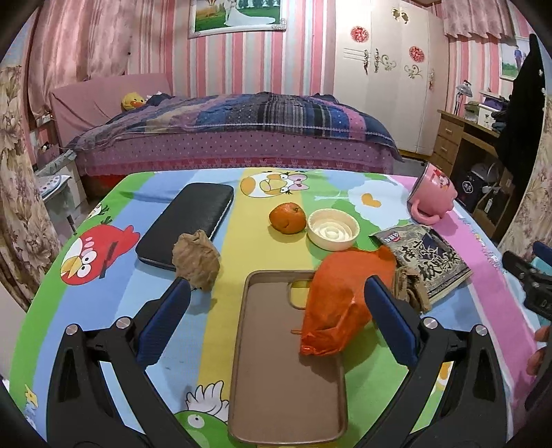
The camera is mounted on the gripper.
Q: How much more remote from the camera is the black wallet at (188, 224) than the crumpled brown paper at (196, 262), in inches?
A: 2.9 inches.
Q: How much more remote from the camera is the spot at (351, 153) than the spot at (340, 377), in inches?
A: 33.4 inches.
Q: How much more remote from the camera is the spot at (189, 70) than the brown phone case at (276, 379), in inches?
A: 84.9 inches.
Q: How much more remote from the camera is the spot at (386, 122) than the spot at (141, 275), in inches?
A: 74.5 inches.
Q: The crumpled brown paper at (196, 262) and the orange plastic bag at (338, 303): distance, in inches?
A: roughly 4.5 inches
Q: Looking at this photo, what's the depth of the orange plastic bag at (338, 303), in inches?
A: Its depth is about 5.3 inches.
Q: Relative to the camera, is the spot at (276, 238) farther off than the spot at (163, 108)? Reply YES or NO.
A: NO
